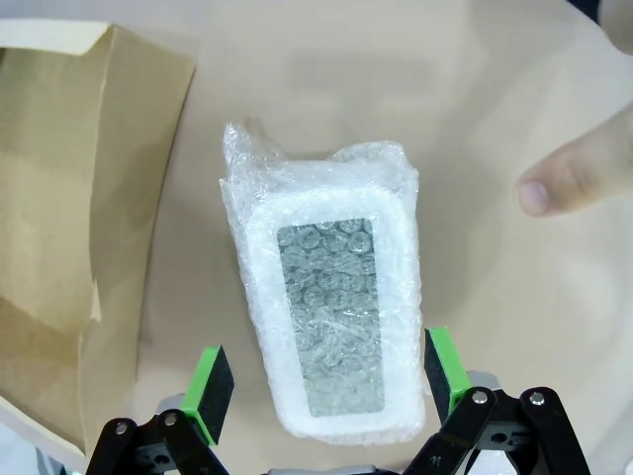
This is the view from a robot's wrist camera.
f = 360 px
distance camera the point at (432, 283)
Give it in centimeters. Close to 21.4 centimetres.
How much distance separates the camera from the point at (521, 338)? Give it in centimeters. 22.6 centimetres, roughly.
How much extra distance from the camera does the point at (594, 376) have compared with the point at (402, 281)? Give it in centimeters. Roughly 8.4 centimetres farther from the camera.
Check if the point at (402, 247) is closer to camera than the point at (606, 327). Reply YES or NO. YES
Along the viewing direction, how far away is the point at (90, 339)? Give it in centimeters. About 15.3 centimetres.
